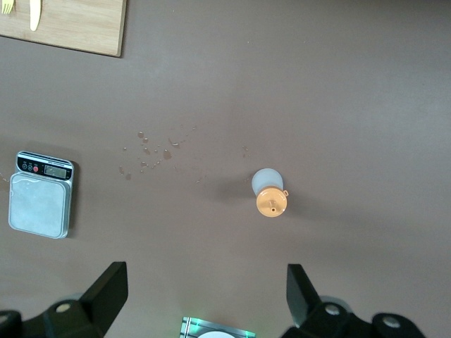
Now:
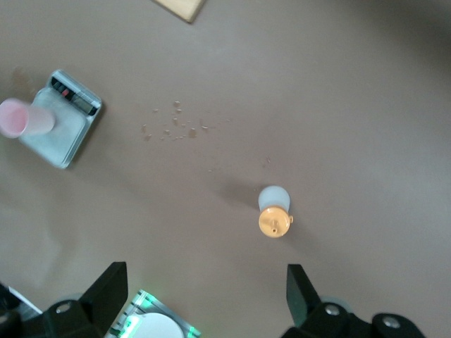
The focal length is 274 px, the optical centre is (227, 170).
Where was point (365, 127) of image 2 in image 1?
[318, 81]
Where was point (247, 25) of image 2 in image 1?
[173, 36]
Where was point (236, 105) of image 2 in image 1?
[194, 112]
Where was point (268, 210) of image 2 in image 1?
[261, 193]
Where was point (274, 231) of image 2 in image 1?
[273, 210]
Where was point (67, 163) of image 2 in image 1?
[65, 231]
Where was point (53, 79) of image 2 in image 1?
[19, 160]
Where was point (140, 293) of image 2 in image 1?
[185, 321]
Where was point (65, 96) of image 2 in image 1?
[37, 173]
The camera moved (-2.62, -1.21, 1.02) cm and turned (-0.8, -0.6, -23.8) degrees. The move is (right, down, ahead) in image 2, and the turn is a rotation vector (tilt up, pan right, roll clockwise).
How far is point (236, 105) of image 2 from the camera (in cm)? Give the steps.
In image 1: (194, 112)
Lens distortion: small
Corrected for the turn = (194, 112) rotated by (0.8, 0.6, 23.8) degrees = (224, 100)
Parallax in x = 224 − 236 = -12 px
Pixels from centre = 224 − 227 = -3 px
Depth = (focal length × move right − pixels from centre × move ahead) / parallax = (274 × (-2.62) − (-3) × 1.02) / (-12) = (-717.88 − (-3.06)) / (-12) = -714.82 / (-12) = 59.6 cm
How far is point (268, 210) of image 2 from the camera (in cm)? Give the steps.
In image 1: (261, 193)
Lens distortion: small
Corrected for the turn = (261, 193) rotated by (0.8, 0.6, 23.8) degrees = (252, 202)
Parallax in x = 252 − 268 = -16 px
Pixels from centre = 252 − 227 = 25 px
Depth = (focal length × move right − pixels from centre × move ahead) / parallax = (274 × (-2.62) − 25 × 1.02) / (-16) = (-717.88 − 25.5) / (-16) = -743.38 / (-16) = 46.5 cm
